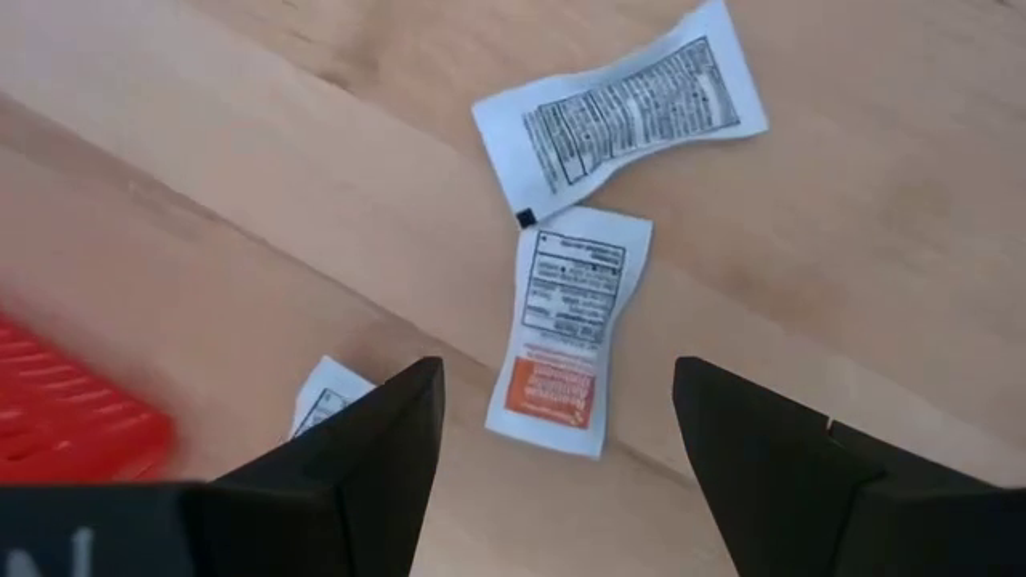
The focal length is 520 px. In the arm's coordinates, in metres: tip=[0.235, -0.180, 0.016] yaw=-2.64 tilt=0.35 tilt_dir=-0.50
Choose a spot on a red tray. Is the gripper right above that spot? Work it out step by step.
Red tray: at (66, 407)
Going straight down, the gripper lands at: (577, 358)
Offset right in the image ≈ -0.129 m
Offset up in the image ≈ -0.010 m
Image right, in the arm's axes = (cos(yaw), sin(yaw)) = (cos(-2.64), sin(-2.64)) = (-0.877, -0.481)
Image up, in the arm's axes = (-sin(yaw), cos(yaw)) = (0.481, -0.877)
Move = offset right × image right + offset up × image up = -0.129 × (-0.877, -0.481) + (-0.010) × (0.481, -0.877) = (0.108, 0.071) m
Goal = tip + move = (0.235, -0.180) + (0.108, 0.071) = (0.343, -0.109) m
Length of the move = √(0.108² + 0.071²) = 0.129 m
Lined up (within 0.02 m)? 0.129 ≥ 0.02, so no
